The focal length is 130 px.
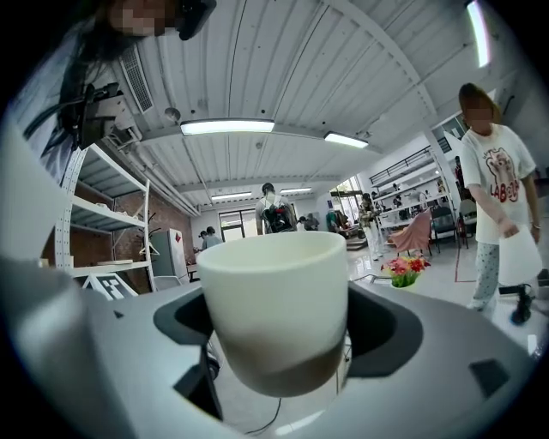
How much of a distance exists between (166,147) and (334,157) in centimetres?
388.0

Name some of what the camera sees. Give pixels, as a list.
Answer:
- white shirt (502, 184)

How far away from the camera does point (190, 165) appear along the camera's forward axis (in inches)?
93.31

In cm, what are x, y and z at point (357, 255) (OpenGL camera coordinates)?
(230.9, -107.2, -336.6)

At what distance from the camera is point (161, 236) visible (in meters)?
1.705

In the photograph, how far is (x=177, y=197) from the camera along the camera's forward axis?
287.0cm

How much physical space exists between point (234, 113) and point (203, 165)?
147.8 centimetres

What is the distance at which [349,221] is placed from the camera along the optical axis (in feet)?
18.319

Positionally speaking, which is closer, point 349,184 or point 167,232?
point 167,232

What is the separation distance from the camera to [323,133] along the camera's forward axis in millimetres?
2232

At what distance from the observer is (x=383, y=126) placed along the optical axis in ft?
6.797

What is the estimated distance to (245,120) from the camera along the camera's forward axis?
1365 millimetres

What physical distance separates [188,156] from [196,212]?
100.96 inches

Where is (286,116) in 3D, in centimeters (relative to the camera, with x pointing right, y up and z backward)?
(14.2, 167.0, -178.5)

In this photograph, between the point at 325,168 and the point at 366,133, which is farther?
the point at 325,168

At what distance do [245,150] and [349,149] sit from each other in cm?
264.7

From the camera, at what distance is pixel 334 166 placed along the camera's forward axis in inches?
151.12

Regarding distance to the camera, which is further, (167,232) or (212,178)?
(212,178)
